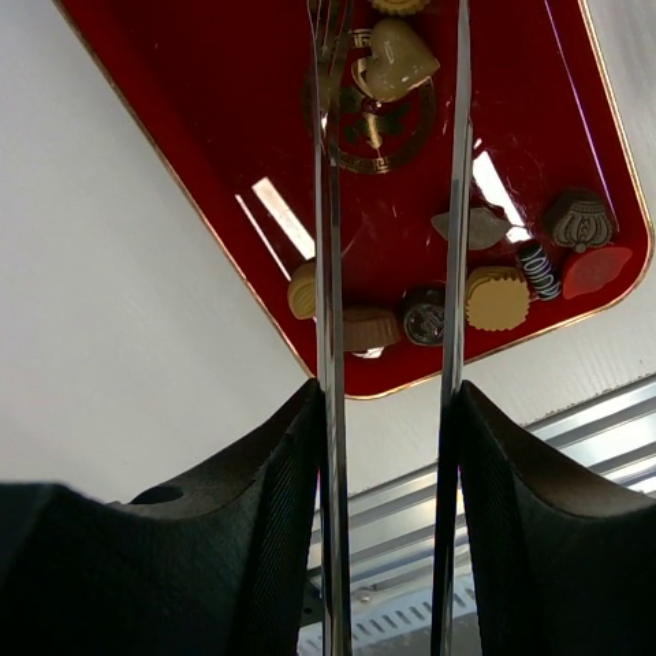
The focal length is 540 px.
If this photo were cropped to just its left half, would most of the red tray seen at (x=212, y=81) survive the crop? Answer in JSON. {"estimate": "yes"}
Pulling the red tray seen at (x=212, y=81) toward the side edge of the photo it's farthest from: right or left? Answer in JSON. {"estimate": "right"}
